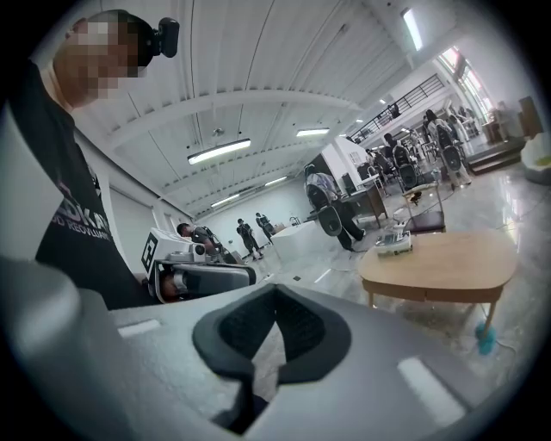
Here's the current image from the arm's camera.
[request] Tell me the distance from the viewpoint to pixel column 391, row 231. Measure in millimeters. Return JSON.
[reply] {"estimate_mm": 1731}
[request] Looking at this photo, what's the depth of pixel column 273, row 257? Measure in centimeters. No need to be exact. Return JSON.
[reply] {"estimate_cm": 399}
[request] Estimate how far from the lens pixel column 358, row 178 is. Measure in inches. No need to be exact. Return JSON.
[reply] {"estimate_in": 161}
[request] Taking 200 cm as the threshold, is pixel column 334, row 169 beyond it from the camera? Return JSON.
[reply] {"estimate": true}
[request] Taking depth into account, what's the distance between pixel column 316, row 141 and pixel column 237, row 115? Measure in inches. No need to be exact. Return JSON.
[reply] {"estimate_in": 138}
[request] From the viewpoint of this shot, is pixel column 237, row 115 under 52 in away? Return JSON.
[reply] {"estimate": false}
